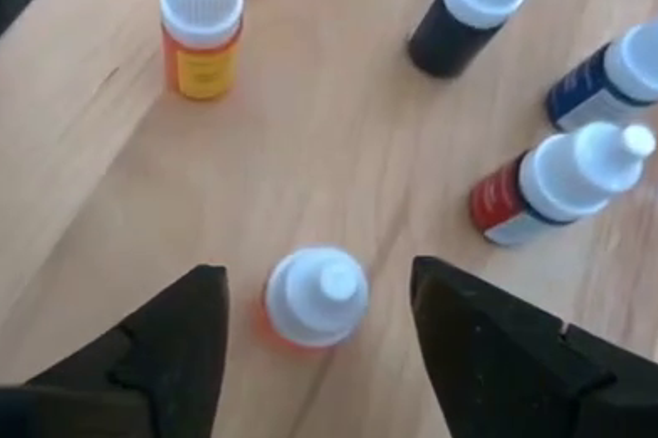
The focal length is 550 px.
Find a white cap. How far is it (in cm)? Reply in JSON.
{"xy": [318, 284], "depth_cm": 8.7}
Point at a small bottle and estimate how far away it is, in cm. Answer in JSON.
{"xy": [645, 66], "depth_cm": 12.2}
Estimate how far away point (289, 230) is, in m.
0.13
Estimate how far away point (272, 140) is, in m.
0.14
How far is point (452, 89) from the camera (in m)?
0.15
